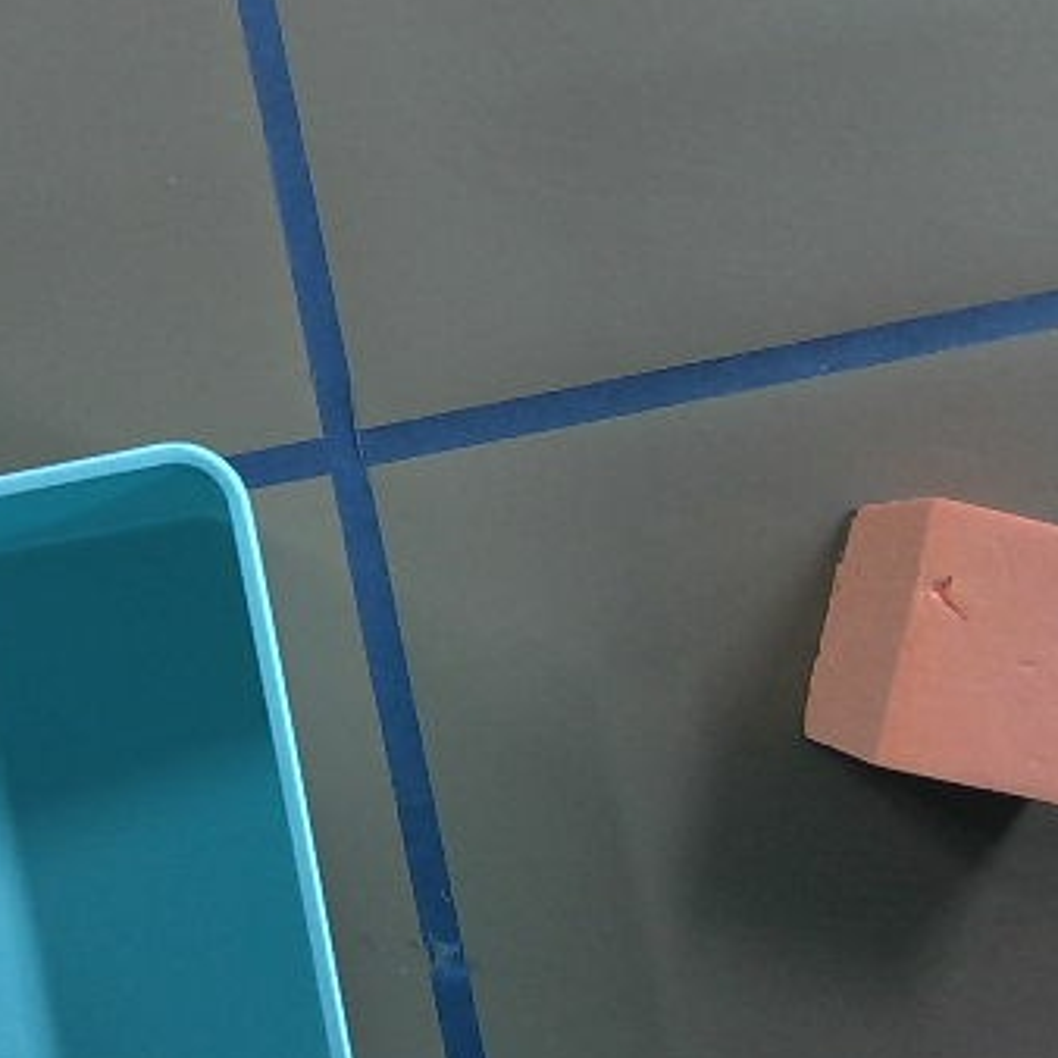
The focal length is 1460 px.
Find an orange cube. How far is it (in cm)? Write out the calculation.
Position in the image: (1009, 652)
Endpoints: (977, 784), (1035, 522)
Apparent size = √((1035 - 977)² + (784 - 522)²) = 268 px
Physical size ≈ 5.9 cm
Depth = focal length · physical size / apparent size = 1460 · 5.9 / 268 = 32.1 cm
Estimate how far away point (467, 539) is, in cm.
38.3
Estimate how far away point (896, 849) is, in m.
0.378
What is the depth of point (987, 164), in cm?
37.9
